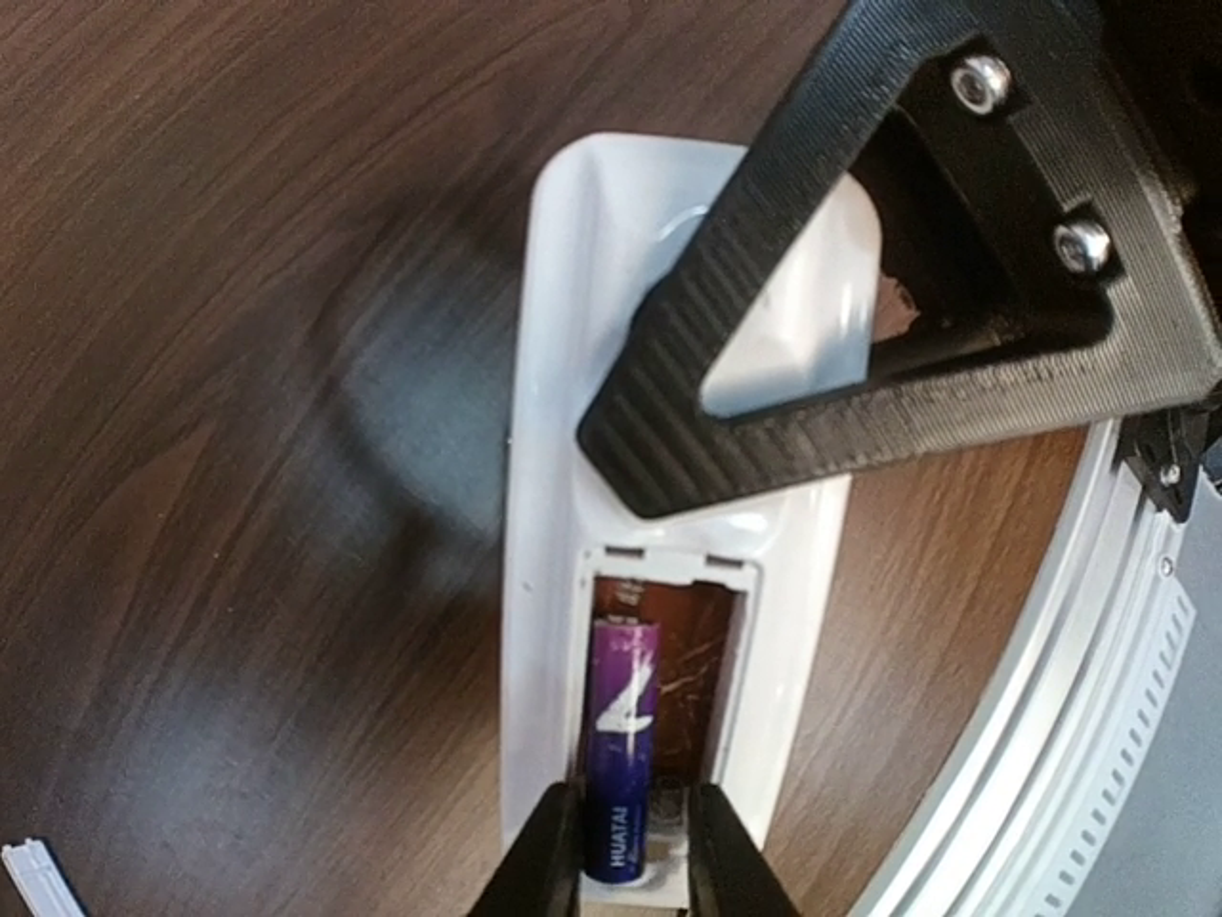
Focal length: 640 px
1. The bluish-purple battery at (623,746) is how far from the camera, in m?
0.089 metres
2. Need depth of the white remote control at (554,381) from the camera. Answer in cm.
8.3 centimetres
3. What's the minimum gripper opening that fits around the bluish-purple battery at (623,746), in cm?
1.0 centimetres
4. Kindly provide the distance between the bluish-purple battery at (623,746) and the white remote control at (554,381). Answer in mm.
53 millimetres
